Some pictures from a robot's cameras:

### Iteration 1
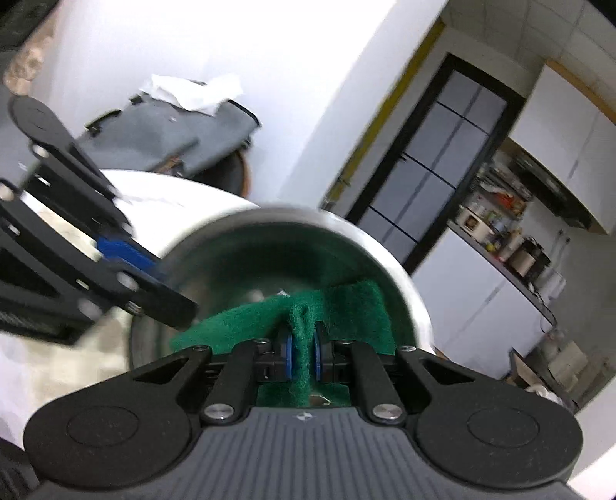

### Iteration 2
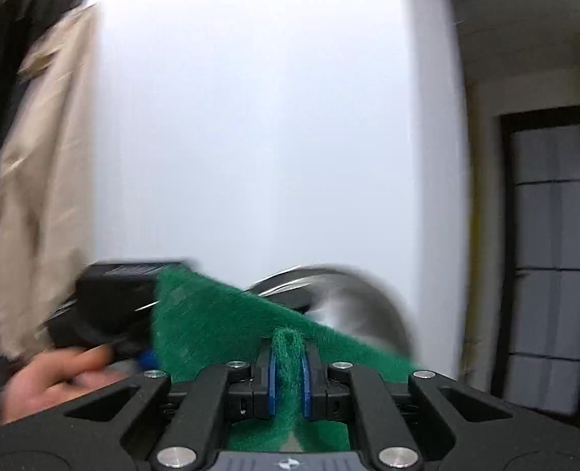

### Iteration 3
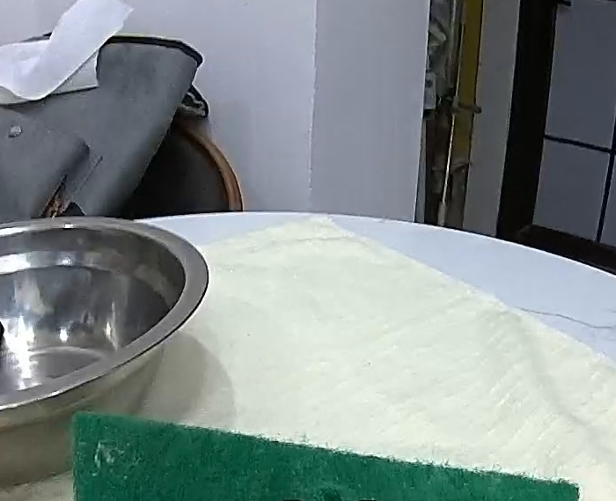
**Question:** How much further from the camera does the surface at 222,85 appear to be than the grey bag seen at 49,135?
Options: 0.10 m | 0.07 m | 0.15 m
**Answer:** 0.10 m

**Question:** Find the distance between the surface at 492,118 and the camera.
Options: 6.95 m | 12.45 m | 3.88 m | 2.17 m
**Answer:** 2.17 m

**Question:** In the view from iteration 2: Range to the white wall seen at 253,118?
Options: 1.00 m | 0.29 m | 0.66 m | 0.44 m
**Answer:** 1.00 m

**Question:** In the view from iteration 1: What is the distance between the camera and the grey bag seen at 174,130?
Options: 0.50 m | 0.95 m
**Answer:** 0.50 m

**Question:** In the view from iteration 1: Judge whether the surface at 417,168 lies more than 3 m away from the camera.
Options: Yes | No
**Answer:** No

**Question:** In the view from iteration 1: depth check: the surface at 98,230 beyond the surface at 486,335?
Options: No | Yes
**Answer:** No

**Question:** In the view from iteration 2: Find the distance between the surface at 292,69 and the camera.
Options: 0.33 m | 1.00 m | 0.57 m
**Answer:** 1.00 m

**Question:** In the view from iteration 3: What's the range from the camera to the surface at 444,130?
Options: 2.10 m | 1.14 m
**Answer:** 2.10 m

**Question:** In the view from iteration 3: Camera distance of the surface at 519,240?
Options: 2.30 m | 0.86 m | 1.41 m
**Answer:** 2.30 m

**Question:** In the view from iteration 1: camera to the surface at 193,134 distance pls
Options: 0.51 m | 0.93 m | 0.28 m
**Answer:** 0.51 m

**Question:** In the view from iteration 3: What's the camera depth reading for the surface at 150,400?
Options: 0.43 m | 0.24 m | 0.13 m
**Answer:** 0.24 m

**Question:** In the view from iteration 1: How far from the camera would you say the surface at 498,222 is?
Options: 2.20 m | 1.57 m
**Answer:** 1.57 m

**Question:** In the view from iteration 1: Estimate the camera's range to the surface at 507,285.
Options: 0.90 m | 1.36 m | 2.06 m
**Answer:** 1.36 m

